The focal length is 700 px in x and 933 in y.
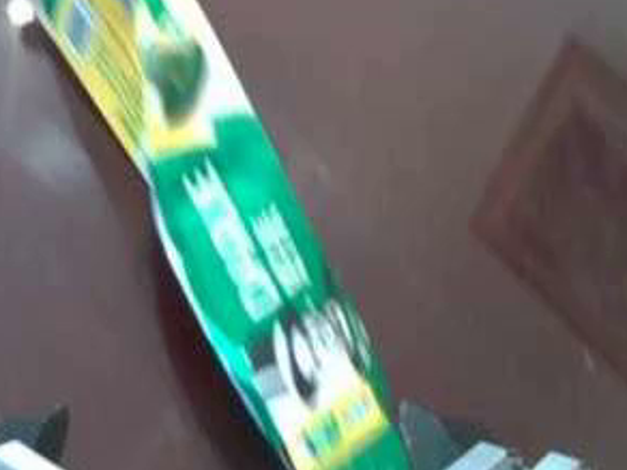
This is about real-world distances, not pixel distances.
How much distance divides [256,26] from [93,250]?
0.509 feet

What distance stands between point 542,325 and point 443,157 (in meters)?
0.084

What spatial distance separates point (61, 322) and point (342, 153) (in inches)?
6.45

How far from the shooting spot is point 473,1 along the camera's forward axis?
18.79 inches

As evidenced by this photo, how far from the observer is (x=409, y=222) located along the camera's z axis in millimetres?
362

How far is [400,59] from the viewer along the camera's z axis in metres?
0.424

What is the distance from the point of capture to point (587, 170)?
1.385ft

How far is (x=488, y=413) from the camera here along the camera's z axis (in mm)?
319

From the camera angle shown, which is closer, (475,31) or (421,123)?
(421,123)

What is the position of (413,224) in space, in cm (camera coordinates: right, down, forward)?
(4.8, -0.5, 36.2)

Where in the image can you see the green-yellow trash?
(237, 204)

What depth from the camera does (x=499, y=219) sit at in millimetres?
382

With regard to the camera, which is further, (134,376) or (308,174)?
(308,174)

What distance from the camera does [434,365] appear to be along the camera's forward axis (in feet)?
1.057

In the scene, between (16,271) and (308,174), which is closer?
(16,271)

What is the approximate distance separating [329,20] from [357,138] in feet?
0.243

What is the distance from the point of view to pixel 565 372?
34.4 centimetres

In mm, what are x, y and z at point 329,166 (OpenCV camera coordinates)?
(7, -27, 365)
